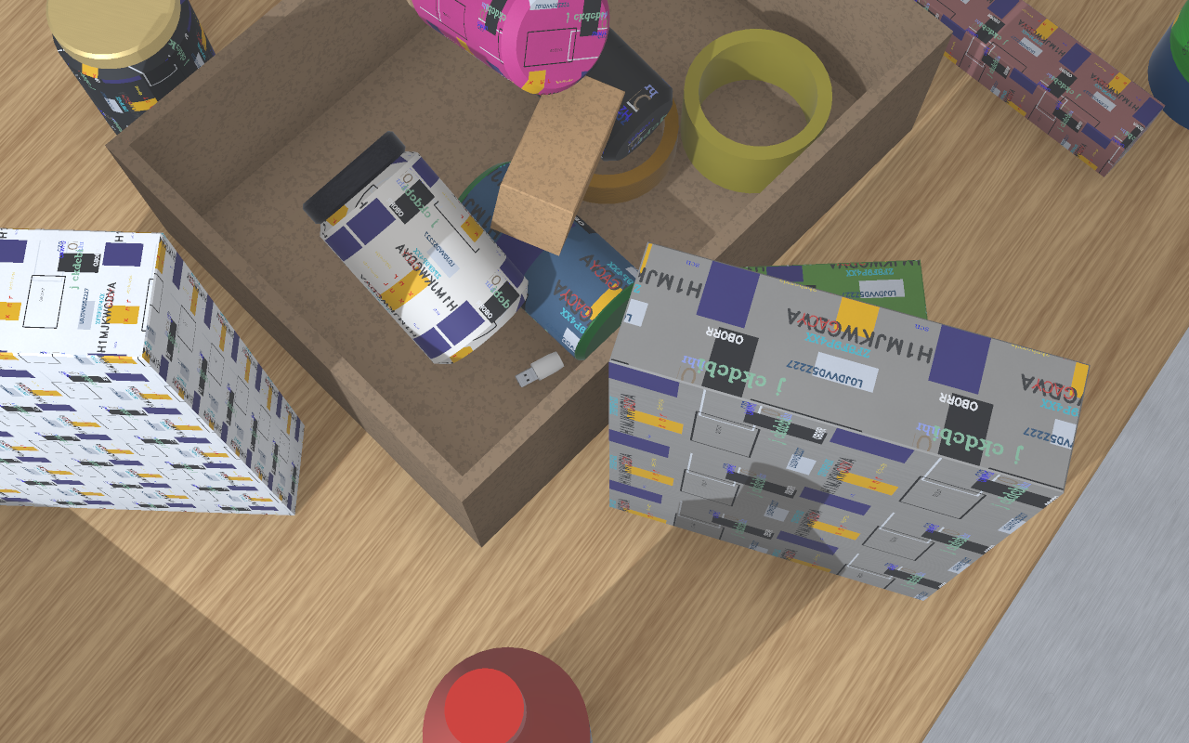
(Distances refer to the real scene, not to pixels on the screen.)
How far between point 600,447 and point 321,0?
0.322m

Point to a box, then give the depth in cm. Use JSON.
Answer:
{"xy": [829, 424], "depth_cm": 58.8}

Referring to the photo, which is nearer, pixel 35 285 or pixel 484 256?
pixel 35 285

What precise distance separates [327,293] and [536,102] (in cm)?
19.2

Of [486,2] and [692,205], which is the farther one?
[692,205]

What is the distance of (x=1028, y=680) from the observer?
1465mm

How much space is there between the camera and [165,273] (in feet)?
1.980

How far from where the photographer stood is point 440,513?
0.858 metres

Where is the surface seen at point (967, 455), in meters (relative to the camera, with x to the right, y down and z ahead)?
(0.156, 0.035, 0.583)

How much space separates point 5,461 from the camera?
754 mm

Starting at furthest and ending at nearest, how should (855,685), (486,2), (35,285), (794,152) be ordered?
(794,152) → (855,685) → (486,2) → (35,285)

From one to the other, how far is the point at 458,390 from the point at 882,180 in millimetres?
313

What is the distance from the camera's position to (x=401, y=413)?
2.871 feet

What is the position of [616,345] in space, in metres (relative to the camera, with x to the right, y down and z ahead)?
(0.009, -0.011, 0.600)

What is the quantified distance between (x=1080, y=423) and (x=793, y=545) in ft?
0.692

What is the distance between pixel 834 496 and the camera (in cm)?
68.6

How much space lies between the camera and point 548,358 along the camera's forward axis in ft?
2.862

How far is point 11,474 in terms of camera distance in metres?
0.782
